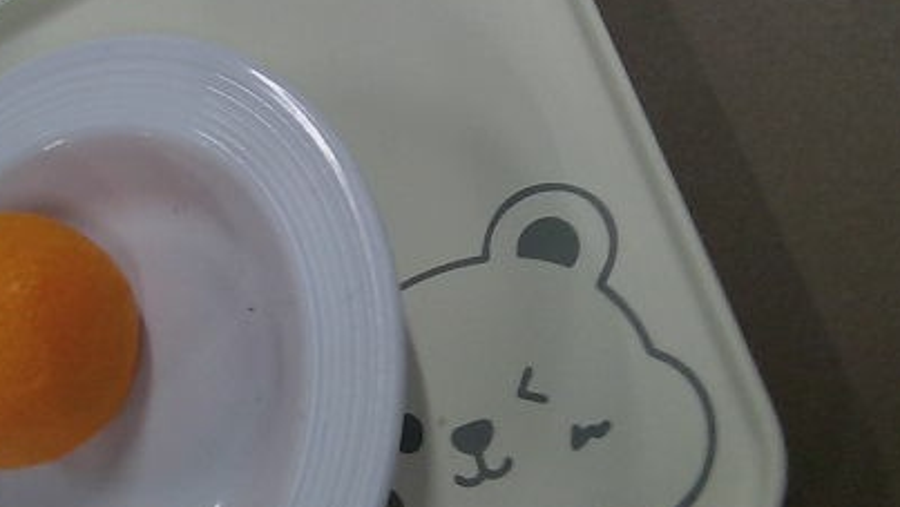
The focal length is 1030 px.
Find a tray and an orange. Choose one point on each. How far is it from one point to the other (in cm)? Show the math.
Tray: at (588, 483), depth ≈ 25.3 cm
Orange: at (7, 340), depth ≈ 25.5 cm
Difference across the image ≈ 14.8 cm
Depth difference = 25.5 - 25.3 = 0.2 cm
Straight-line distance = sqrt(difference across the image^2 + depth difference^2) = sqrt(14.8^2 + 0.2^2) = 14.8 cm
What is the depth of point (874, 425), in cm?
23.2
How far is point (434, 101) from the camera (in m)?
0.307
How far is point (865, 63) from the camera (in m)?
0.258
